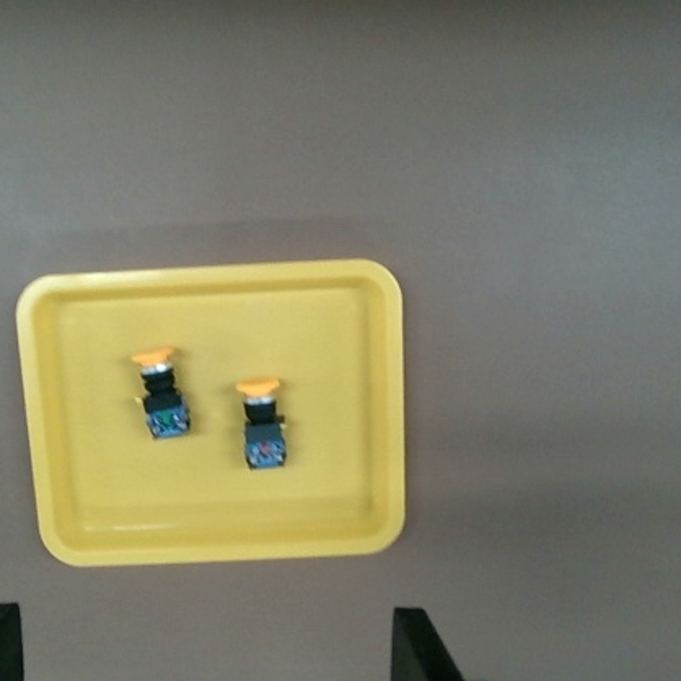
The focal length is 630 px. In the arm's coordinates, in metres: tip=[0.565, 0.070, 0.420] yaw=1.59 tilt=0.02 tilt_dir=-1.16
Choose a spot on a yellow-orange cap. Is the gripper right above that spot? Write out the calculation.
Yellow-orange cap: pixel (261, 386)
Spot straight below the gripper: (250, 405)
Offset right in the picture ≈ 0.010 m
Offset up in the picture ≈ 0.015 m
Picture right, in the arm's axes = (cos(yaw), sin(yaw)) = (cos(1.59), sin(1.59)) = (-0.019, 1.000)
Picture up, in the arm's axes = (-sin(yaw), cos(yaw)) = (-1.000, -0.019)
Move = offset right × picture right + offset up × picture up = 0.010 × (-0.019, 1.000) + 0.015 × (-1.000, -0.019) = (-0.015, 0.010) m
Goal = tip + move = (0.565, 0.070) + (-0.015, 0.010) = (0.550, 0.080) m
Distance to move = √((-0.015)² + 0.010²) = 0.018 m
Lined up (within 0.02 m)? 0.018 < 0.02, so yes
